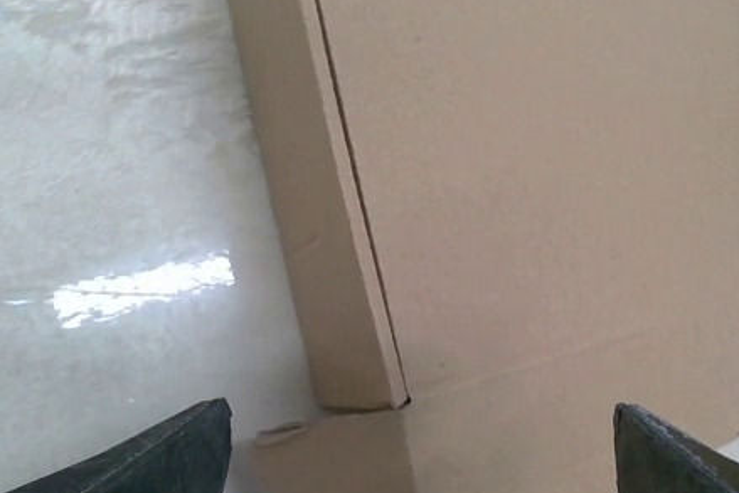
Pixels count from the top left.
### do i go right to grab the box located at [524, 108]?
yes

### From the fingertips, how far forward (along the gripper axis) is the box located at [524, 108]?
around 4.7 inches

